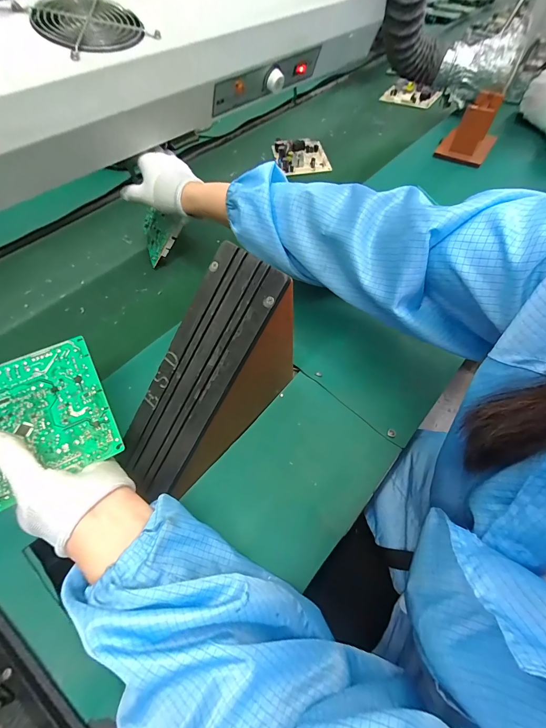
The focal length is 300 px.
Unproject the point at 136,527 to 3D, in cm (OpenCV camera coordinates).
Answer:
(-11.0, 13.2, 24.9)

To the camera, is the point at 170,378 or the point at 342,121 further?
the point at 342,121

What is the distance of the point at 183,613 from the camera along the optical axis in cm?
20.8

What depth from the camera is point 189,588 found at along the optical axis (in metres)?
0.22

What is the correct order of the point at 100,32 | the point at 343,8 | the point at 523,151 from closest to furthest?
the point at 100,32 < the point at 343,8 < the point at 523,151

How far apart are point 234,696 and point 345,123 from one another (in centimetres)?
106.8

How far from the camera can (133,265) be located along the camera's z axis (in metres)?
0.55

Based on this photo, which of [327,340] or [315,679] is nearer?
[315,679]

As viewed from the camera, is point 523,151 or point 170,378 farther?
point 523,151

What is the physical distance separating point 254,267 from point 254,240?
130 mm

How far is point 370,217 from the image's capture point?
293 mm

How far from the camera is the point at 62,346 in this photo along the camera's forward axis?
0.34 metres

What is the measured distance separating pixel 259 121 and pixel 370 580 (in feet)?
3.35

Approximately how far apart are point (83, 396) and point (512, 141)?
3.243 feet

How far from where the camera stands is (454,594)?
0.731 feet

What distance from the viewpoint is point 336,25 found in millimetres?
490

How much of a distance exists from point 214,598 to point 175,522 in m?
0.06

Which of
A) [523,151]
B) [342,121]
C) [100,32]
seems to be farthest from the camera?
[342,121]

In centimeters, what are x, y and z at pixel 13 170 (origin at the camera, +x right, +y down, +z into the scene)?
(-33.5, -25.0, 39.5)

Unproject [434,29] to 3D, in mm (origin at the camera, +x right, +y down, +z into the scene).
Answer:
(662, -1374, 1220)

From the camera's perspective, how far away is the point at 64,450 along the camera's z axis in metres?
0.29

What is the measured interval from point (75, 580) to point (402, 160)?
87.6cm

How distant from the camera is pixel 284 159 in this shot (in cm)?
66.9
